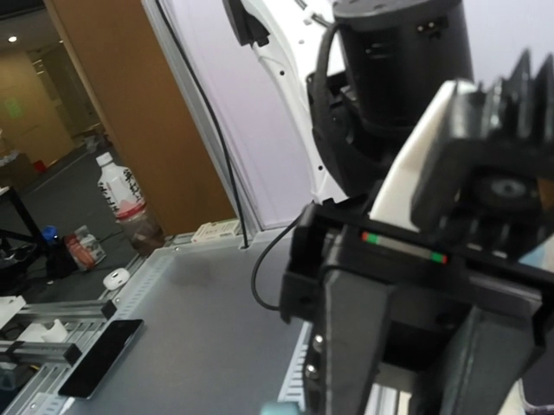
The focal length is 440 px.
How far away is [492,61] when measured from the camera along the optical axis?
0.578 metres

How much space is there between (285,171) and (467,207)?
678 millimetres

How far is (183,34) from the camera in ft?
2.265

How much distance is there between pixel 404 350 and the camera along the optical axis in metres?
0.158

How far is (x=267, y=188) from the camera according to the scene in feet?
2.632

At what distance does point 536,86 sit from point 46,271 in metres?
3.852

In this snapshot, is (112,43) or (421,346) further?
(112,43)

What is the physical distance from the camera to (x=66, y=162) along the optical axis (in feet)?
19.407

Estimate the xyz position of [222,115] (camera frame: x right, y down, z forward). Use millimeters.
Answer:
(-87, -159, 748)

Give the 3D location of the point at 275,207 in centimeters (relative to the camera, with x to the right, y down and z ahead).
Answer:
(0.6, -0.1, 81.8)

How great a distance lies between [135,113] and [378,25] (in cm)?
142.9

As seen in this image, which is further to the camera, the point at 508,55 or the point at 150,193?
the point at 150,193

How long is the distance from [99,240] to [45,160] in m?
2.933

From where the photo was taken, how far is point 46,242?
3337mm

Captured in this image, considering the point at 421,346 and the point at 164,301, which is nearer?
the point at 421,346

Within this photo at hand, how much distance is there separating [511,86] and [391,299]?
0.075 m

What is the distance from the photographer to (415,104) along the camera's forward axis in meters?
0.176

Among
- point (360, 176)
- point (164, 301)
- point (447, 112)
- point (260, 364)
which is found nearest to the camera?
point (447, 112)

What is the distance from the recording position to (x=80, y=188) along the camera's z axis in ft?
16.592

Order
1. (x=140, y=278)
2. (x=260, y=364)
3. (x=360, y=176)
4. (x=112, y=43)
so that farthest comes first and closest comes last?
(x=112, y=43) → (x=140, y=278) → (x=260, y=364) → (x=360, y=176)

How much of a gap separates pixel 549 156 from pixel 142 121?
152.8 cm

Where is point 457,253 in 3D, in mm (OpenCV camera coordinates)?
(63, 16, 143)

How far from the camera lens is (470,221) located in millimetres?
100
